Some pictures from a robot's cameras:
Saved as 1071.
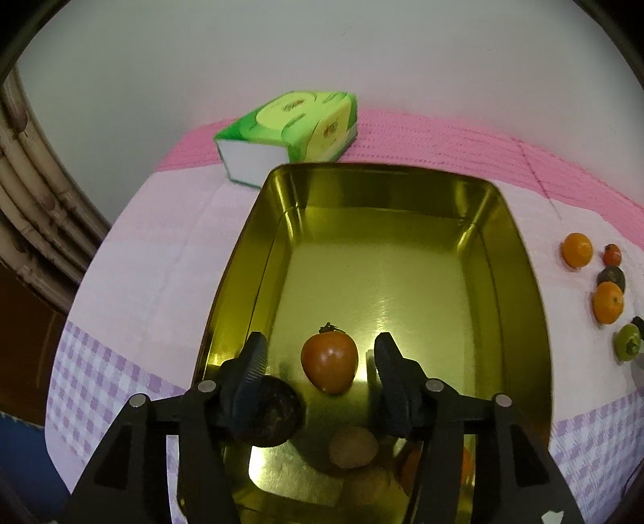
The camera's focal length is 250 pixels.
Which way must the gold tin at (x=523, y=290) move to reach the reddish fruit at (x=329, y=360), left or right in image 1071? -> left
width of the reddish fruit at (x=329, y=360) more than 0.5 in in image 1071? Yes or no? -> yes
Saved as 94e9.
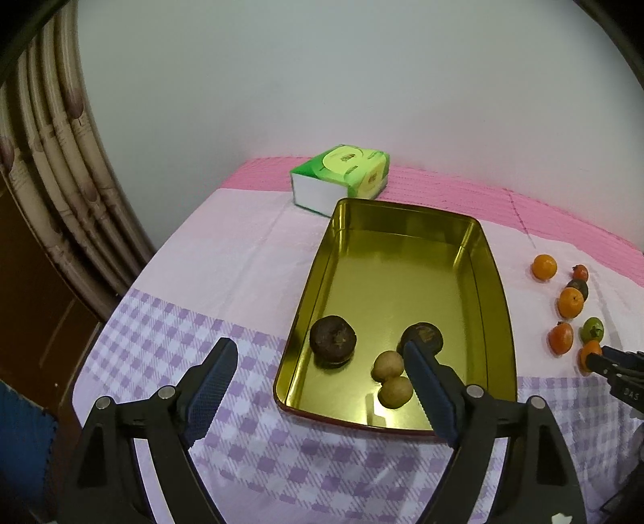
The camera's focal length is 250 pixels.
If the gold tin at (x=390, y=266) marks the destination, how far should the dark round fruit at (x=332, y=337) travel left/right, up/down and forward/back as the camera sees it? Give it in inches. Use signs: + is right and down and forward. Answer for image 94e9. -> (2.7, -2.3, 3.2)
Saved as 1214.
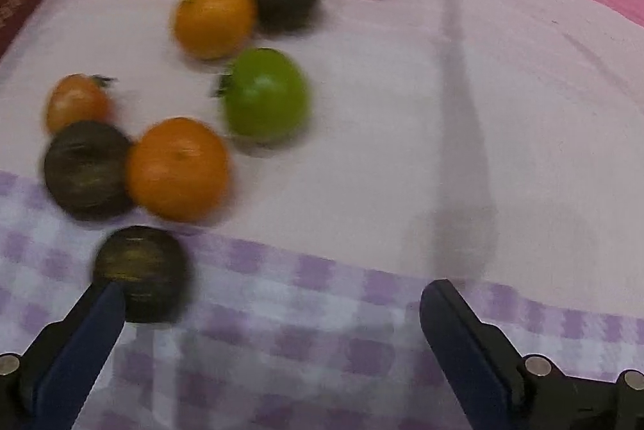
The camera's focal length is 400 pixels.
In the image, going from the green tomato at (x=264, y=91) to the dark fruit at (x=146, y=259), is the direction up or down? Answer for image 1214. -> down
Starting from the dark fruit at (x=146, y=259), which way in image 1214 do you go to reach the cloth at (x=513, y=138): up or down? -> up
